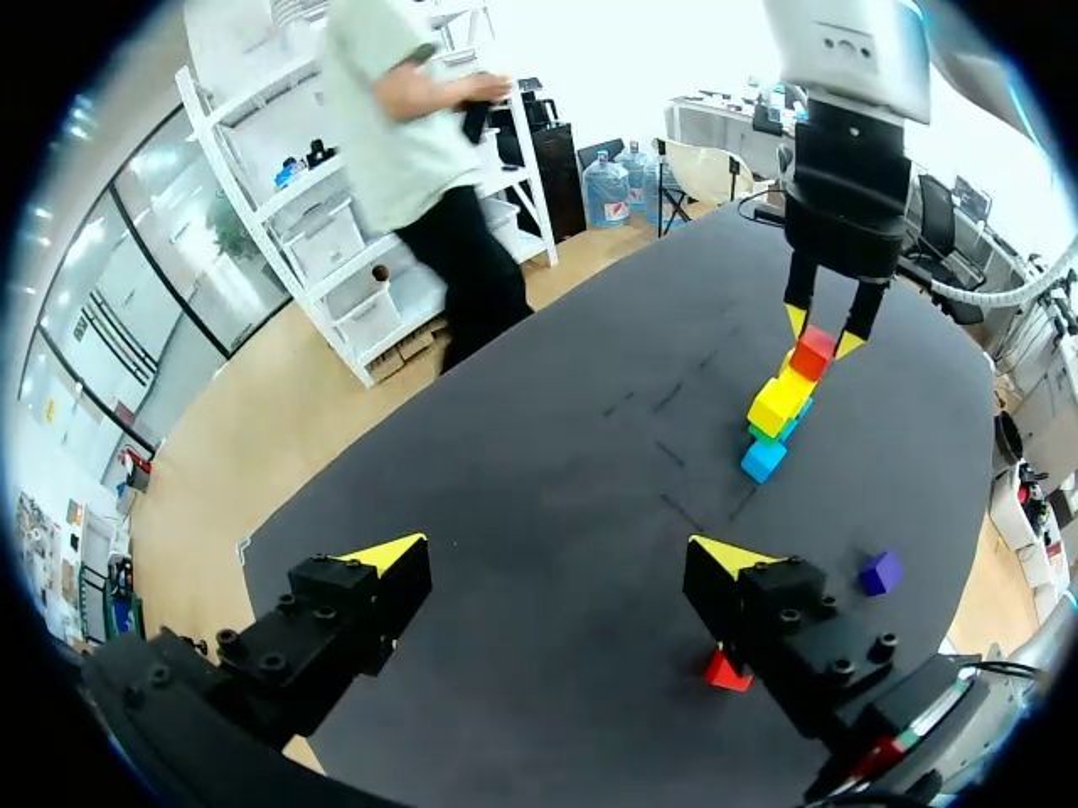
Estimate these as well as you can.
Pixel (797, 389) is 9 centimeters above the table.
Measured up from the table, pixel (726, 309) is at 0 centimeters.
